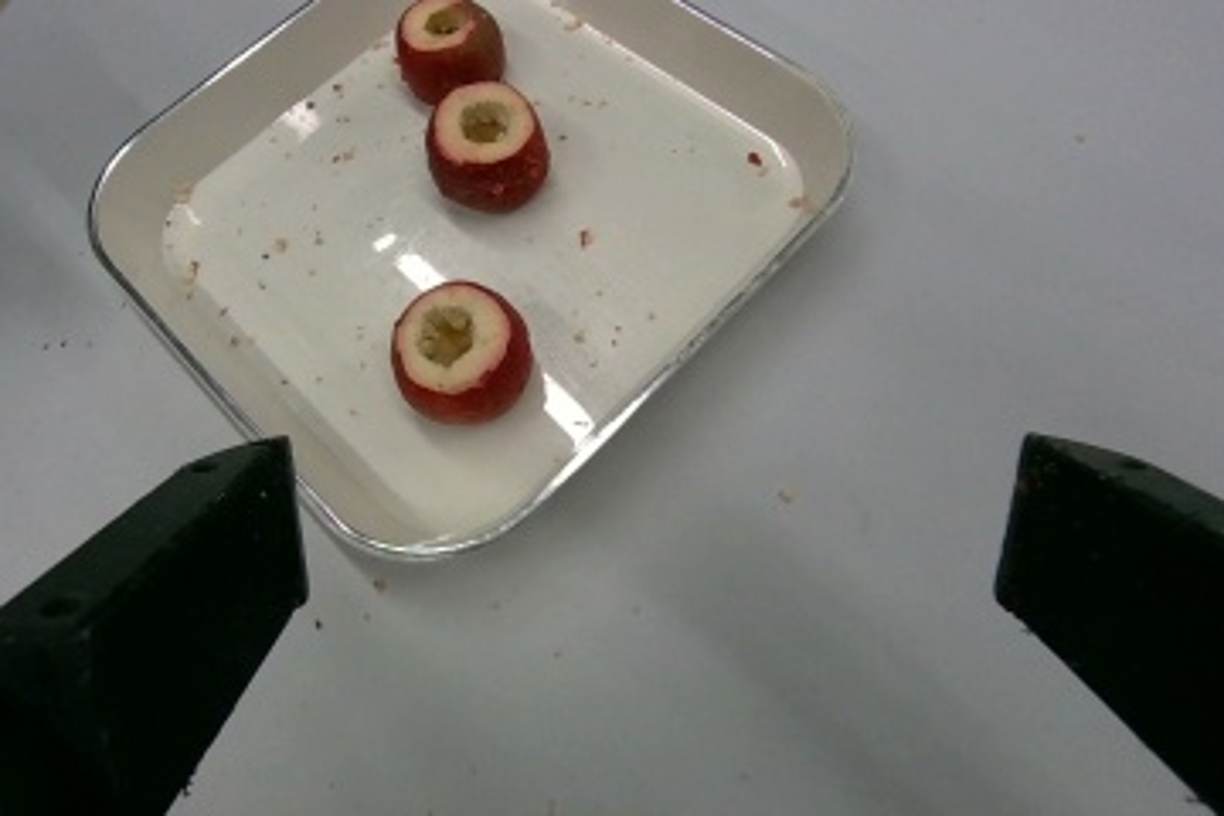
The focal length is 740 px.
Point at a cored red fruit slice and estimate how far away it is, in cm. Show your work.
Position in the image: (457, 334)
Endpoints: (392, 353), (532, 353)
Size in the image = 532 - 392 = 140 px
Actual size ≈ 2.9 cm
Distance = focal length · actual size / size in the image = 740 · 2.9 / 140 = 15.3 cm
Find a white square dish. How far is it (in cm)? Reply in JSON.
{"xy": [277, 229], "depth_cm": 19.6}
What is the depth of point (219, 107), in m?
0.20
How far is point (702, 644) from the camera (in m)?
0.15
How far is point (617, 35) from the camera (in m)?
0.21
